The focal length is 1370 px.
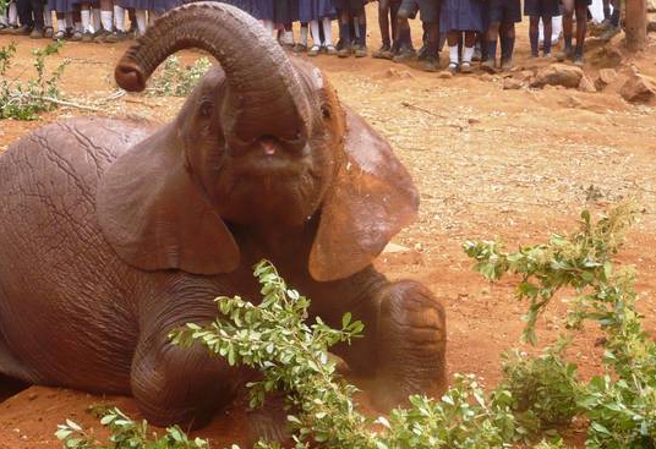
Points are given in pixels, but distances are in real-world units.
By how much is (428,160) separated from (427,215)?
6.45ft

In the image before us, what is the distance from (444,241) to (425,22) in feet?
29.5

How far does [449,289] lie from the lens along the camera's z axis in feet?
22.3

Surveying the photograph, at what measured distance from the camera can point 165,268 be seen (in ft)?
15.7

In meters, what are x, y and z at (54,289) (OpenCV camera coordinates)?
(-1.06, 0.25, 5.28)

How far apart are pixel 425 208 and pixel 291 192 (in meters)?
4.63

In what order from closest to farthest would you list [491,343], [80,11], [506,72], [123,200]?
[123,200]
[491,343]
[506,72]
[80,11]

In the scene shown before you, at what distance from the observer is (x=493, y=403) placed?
13.8ft

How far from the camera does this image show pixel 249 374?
15.5ft

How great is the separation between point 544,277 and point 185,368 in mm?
1233

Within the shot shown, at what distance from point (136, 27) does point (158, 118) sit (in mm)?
7836

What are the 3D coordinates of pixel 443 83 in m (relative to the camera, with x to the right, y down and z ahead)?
(1.24, -1.52, 14.80)

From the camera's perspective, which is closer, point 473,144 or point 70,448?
point 70,448

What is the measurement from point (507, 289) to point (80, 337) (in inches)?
98.1

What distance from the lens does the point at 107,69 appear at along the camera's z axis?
52.3ft

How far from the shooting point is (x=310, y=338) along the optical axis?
407 centimetres

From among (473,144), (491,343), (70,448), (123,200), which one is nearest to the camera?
(70,448)

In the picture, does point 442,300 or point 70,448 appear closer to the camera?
point 70,448

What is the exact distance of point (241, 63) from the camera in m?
3.99

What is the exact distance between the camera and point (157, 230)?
473cm

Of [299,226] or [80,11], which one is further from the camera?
[80,11]

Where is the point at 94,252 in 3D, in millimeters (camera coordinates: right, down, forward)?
(-885, 107, 5174)

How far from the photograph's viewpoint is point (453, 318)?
6.23m
